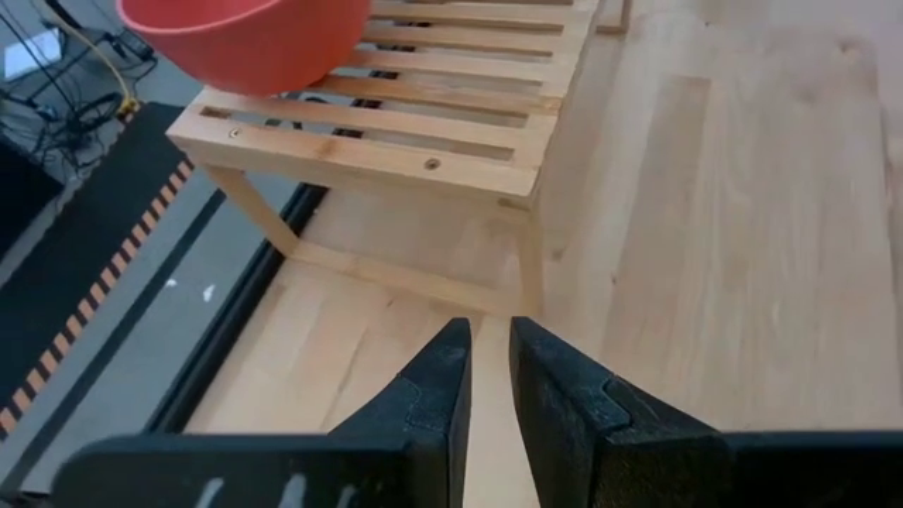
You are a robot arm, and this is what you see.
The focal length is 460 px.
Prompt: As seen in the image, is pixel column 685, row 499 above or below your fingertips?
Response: below

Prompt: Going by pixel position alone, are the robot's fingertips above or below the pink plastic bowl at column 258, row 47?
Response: below

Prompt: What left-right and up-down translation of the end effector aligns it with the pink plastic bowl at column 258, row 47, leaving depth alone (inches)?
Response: 4.3 inches to the left, 3.1 inches up

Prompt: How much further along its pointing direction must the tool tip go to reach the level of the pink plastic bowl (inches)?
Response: 6.0 inches

